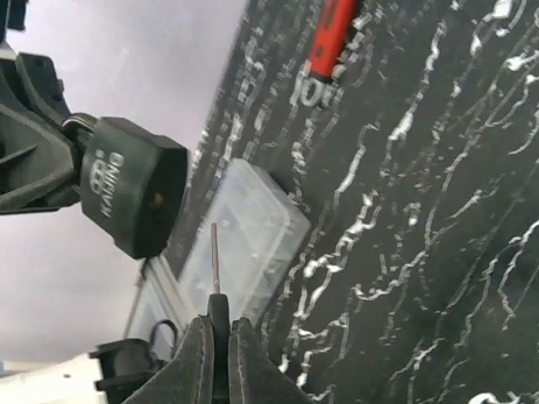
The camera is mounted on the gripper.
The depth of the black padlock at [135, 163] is 23.0 centimeters.
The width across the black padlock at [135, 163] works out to 5.3 centimeters.
